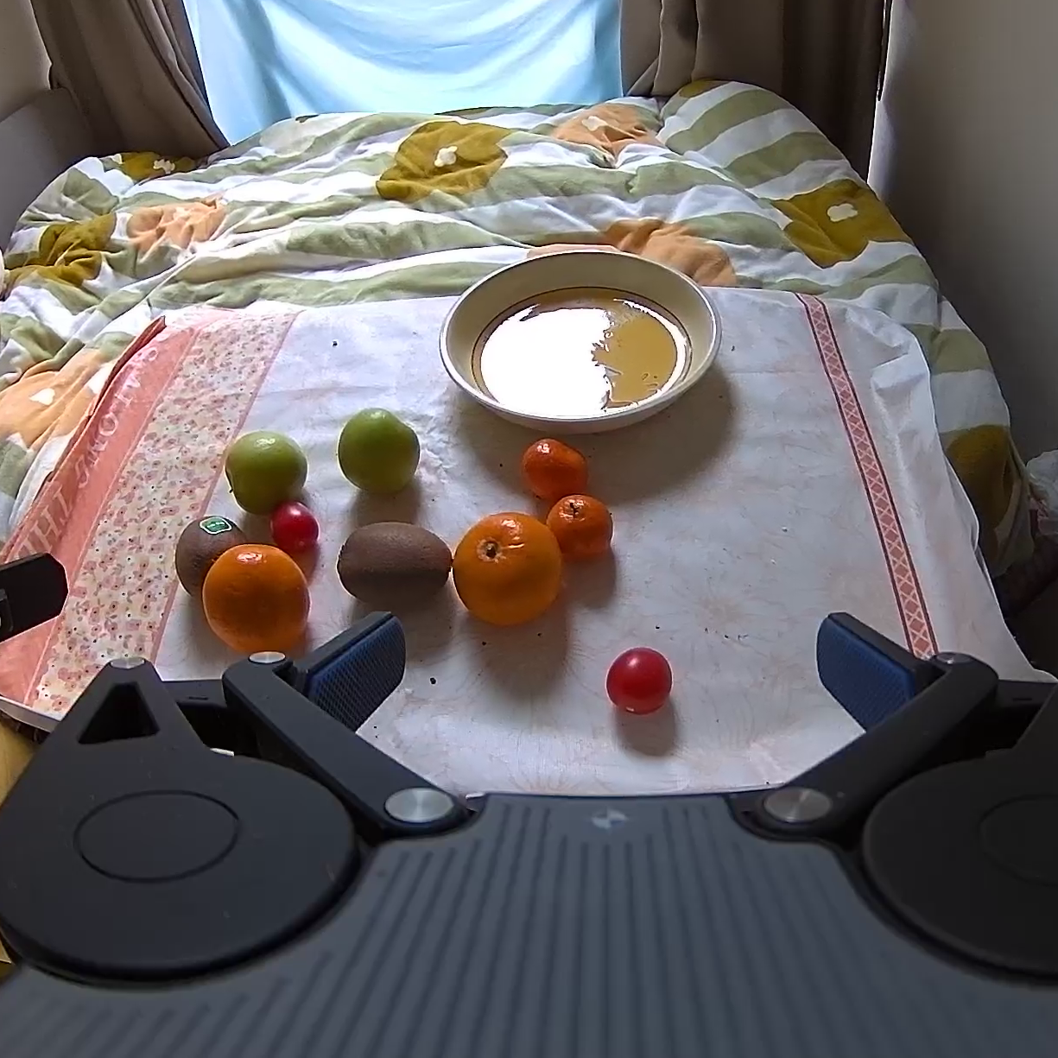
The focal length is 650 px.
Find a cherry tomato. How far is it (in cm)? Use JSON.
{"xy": [638, 681], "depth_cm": 29.6}
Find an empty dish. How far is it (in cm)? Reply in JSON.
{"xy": [580, 346], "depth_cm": 48.1}
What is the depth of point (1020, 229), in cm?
85.2
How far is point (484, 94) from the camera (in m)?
1.460
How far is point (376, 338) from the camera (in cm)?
50.8
